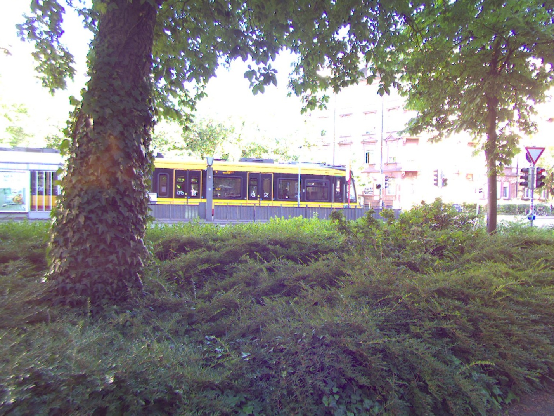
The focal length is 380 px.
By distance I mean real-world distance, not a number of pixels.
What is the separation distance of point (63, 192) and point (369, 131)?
4746cm

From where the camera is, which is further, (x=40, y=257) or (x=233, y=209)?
(x=233, y=209)

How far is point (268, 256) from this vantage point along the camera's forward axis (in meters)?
4.47

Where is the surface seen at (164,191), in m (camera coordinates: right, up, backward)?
(-6.22, 0.88, -21.00)

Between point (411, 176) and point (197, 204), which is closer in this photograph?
point (197, 204)

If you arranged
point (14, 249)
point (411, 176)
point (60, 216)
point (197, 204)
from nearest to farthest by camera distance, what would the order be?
1. point (60, 216)
2. point (14, 249)
3. point (197, 204)
4. point (411, 176)

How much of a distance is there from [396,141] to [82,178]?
149ft

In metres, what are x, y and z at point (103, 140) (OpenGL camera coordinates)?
(-1.48, 0.55, -3.23)

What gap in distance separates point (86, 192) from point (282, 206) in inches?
683

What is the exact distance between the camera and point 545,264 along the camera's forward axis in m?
4.46

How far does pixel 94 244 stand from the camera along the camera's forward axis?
3.27m

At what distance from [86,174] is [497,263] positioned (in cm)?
454

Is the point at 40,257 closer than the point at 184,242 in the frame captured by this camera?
Yes

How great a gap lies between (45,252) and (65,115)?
121cm

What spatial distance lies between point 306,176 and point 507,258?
699 inches

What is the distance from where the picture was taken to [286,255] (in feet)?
17.4

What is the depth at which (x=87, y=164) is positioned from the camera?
3.25 metres

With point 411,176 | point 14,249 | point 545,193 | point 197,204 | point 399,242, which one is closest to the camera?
point 14,249

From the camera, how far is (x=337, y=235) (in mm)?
6248

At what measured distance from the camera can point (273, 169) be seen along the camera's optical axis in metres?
22.5

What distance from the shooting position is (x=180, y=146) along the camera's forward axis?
1468 inches

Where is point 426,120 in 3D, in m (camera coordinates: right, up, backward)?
(4.77, 2.70, -12.24)

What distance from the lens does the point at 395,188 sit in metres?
45.2
